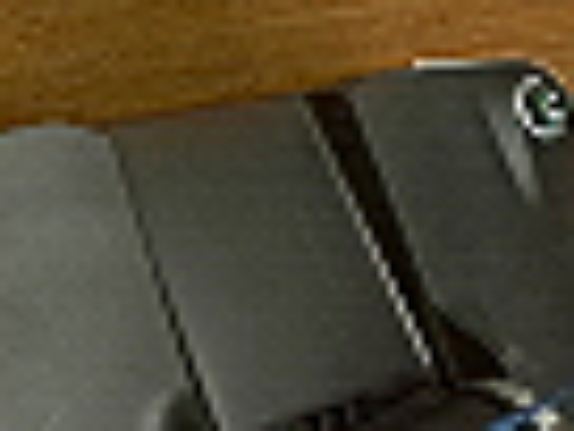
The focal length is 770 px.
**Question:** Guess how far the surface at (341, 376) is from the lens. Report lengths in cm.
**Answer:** 54 centimetres

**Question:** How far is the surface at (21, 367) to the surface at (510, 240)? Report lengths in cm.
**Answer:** 38 centimetres

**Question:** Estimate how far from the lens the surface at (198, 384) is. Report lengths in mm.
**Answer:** 500 millimetres

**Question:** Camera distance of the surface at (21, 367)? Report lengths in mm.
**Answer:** 438 millimetres

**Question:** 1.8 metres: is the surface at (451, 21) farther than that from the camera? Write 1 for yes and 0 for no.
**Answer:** 0

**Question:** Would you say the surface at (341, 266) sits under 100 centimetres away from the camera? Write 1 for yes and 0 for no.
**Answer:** 1

